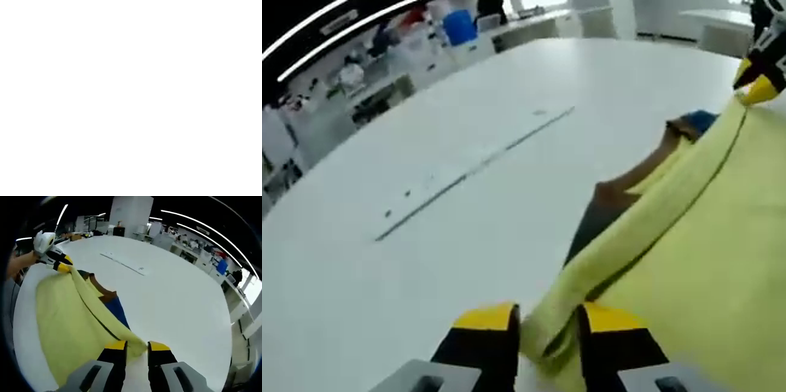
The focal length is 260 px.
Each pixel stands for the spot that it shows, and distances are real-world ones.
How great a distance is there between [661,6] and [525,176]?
195.27 inches

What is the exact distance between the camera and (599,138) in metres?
0.257

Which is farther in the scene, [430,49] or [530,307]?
[430,49]

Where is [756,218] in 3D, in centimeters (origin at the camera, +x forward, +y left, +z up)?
(12.9, -16.8, -1.7)

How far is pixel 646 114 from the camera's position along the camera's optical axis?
27.0 centimetres

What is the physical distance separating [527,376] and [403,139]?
441mm

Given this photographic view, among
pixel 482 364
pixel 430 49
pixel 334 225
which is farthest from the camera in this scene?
pixel 430 49

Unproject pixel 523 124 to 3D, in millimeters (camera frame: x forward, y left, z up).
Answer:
(326, 2, 93)

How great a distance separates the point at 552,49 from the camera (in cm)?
67.4

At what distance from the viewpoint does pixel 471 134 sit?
0.350 meters

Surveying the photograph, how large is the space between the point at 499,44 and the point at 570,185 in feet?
11.184

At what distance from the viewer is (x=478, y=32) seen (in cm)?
288.6

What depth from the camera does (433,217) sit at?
0.238 metres

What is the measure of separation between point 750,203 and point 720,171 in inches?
1.58

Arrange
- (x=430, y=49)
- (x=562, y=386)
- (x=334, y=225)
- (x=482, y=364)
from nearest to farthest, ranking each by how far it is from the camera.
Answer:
(x=482, y=364), (x=562, y=386), (x=334, y=225), (x=430, y=49)

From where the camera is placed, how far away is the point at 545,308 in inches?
4.76

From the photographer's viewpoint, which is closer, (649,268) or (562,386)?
(562,386)

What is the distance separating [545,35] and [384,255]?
2.953 metres

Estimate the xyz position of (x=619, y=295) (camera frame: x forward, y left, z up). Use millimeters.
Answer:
(129, -52, -56)

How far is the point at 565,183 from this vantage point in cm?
21.9

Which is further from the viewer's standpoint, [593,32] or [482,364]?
[593,32]

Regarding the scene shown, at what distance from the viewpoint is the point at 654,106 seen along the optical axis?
0.916ft

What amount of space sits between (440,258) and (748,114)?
1.177ft
